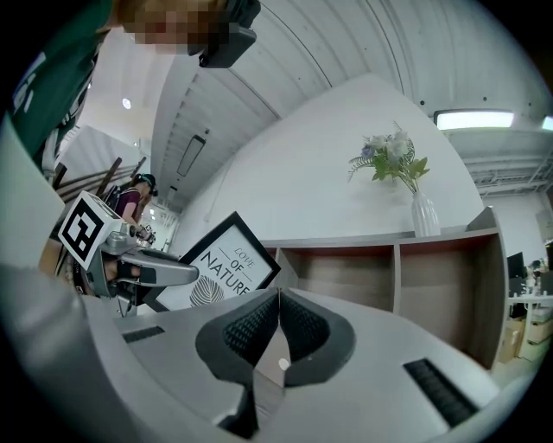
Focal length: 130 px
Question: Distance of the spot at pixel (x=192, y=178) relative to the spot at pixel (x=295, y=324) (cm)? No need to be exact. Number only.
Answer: 356

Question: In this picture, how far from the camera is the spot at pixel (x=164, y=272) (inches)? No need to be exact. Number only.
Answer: 5

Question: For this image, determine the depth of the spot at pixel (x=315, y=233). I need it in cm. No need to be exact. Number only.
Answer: 51

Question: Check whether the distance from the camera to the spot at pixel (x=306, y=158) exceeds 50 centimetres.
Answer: yes

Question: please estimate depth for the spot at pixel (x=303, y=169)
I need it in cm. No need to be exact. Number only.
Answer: 71

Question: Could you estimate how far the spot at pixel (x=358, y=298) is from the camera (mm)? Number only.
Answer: 318

